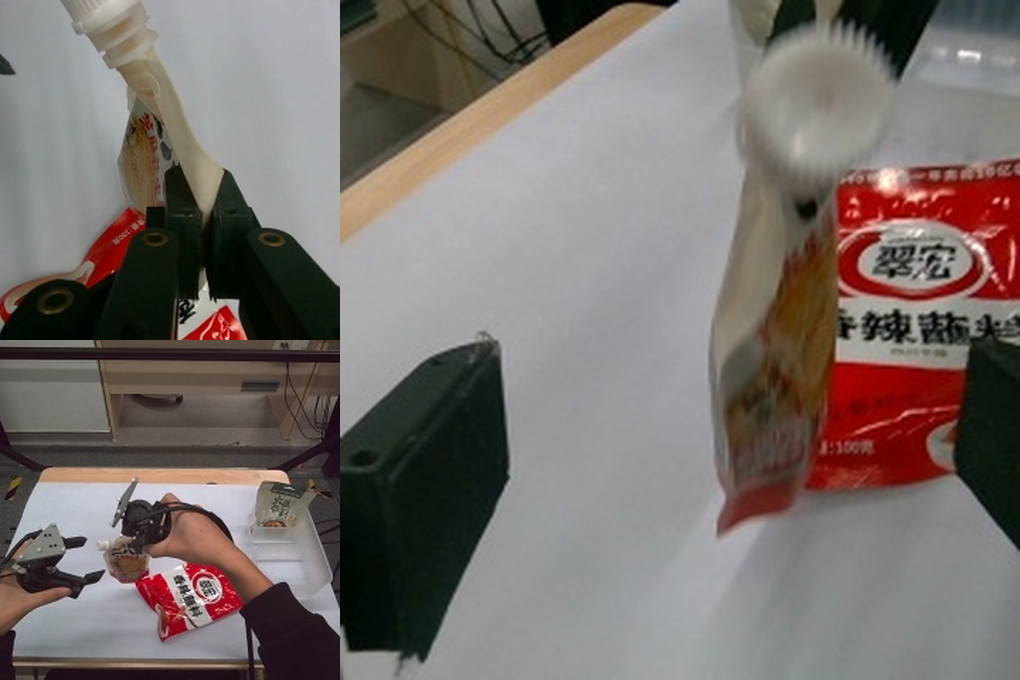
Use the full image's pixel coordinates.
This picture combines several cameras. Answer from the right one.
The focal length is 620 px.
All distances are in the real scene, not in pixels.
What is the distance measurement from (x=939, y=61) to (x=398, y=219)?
1.441 ft

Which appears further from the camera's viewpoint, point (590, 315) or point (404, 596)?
point (590, 315)

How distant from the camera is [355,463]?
67 millimetres

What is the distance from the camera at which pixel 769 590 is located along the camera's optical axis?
24.9 centimetres

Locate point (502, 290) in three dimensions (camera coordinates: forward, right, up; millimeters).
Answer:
(376, -109, 30)

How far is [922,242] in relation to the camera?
356 millimetres

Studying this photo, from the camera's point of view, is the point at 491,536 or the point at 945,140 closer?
the point at 491,536

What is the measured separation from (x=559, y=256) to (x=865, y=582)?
10.11 inches

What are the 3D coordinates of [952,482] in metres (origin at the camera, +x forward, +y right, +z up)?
(0.271, 0.119, -0.063)

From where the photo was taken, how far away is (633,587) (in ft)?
0.834

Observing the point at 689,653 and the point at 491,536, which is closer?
the point at 689,653

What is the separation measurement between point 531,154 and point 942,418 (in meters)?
0.353

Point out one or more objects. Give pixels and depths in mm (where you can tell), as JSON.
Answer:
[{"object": "white screw cap", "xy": [812, 92]}, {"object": "pouch", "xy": [769, 384], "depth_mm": 155}]

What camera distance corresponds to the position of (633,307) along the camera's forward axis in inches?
14.03

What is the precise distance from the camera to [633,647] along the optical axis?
0.785ft

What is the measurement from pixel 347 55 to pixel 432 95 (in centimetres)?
36.5

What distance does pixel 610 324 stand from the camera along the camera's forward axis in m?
0.350

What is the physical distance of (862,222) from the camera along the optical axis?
1.224 ft
